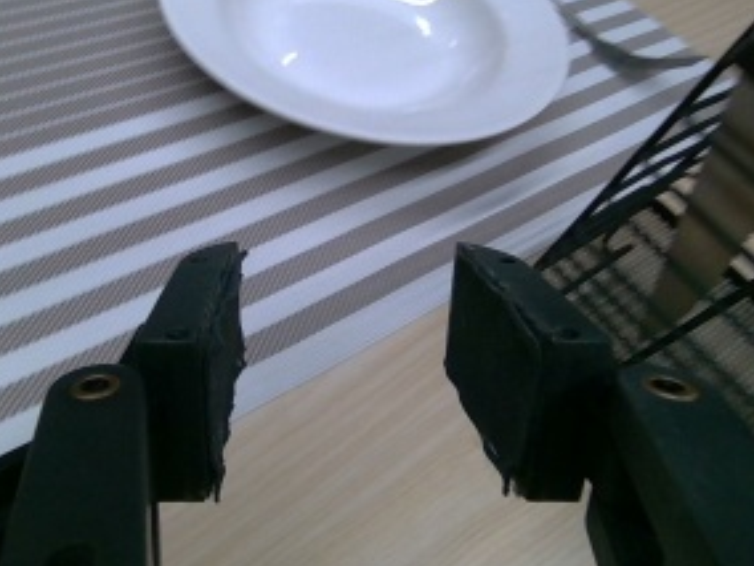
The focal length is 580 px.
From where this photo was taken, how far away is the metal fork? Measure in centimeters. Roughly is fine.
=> 35
